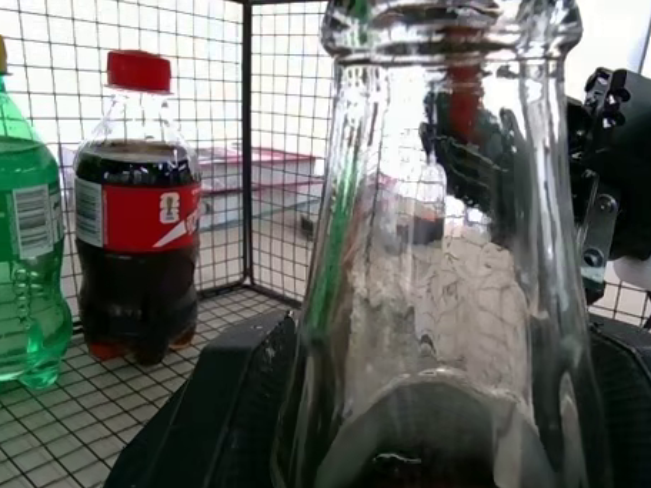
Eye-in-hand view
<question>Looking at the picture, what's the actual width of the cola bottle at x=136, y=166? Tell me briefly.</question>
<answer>A grasp on the cola bottle at x=136, y=166 requires a jaw opening of about 6.2 centimeters.</answer>
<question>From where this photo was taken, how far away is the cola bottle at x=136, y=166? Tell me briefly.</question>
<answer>In camera coordinates, the cola bottle at x=136, y=166 has a depth of 28.6 centimeters.</answer>
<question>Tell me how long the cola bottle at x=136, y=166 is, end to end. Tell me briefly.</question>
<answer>The overall length of the cola bottle at x=136, y=166 works out to 16.3 centimeters.</answer>
